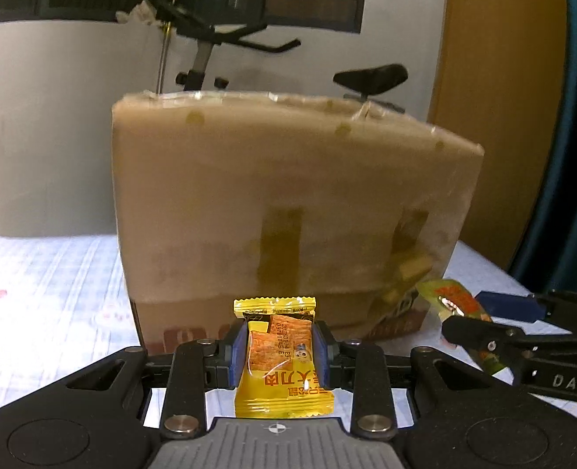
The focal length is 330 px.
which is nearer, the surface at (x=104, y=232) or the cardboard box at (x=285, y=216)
The cardboard box at (x=285, y=216).
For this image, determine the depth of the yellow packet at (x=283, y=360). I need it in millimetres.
141 millimetres.
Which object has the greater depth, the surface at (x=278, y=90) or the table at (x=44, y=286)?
The surface at (x=278, y=90).
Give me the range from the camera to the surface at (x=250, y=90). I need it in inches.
53 inches.
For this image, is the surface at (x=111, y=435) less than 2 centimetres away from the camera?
No.
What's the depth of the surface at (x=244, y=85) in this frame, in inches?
53 inches.
